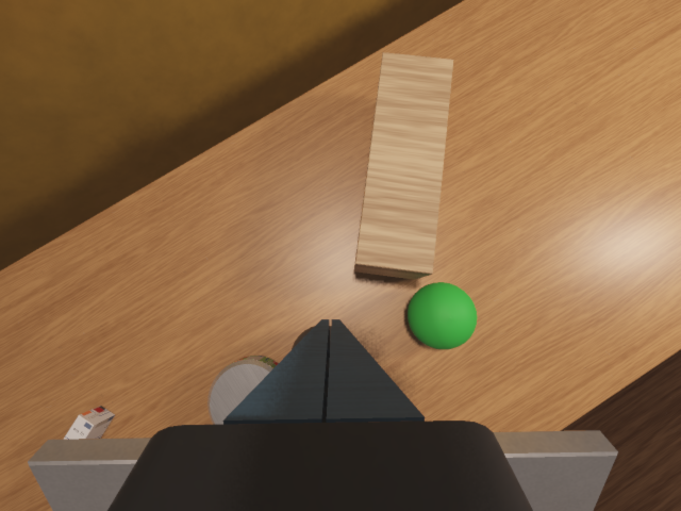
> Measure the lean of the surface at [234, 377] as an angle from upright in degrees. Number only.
90
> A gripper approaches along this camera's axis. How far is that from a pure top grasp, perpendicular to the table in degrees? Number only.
8
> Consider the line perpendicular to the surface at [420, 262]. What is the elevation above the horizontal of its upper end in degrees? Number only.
90
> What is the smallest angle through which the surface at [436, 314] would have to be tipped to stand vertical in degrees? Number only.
67
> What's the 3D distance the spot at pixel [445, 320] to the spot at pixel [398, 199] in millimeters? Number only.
125
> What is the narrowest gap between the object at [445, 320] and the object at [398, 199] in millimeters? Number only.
10
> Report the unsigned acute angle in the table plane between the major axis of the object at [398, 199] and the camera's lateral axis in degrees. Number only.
82
